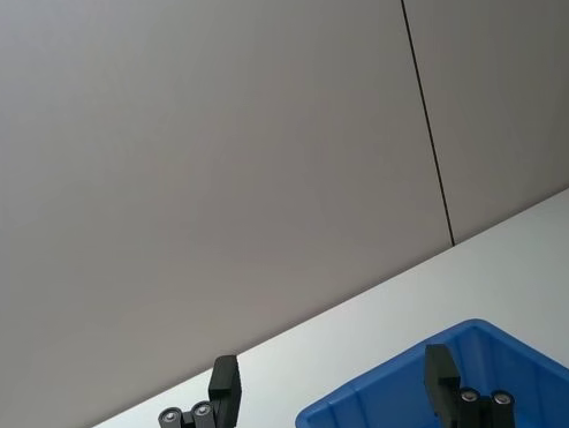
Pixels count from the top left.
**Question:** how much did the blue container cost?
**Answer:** can't tell from the photo

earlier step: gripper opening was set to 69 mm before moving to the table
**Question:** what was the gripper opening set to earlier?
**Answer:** it was set to 69 mm.

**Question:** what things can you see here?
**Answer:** blue bin, white surface, grey panels, black gripper fingers

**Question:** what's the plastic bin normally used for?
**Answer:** holding or storing things

**Question:** How far away from the viewer does the spot at x=212, y=178 sit in cm?
**Answer:** 54.1

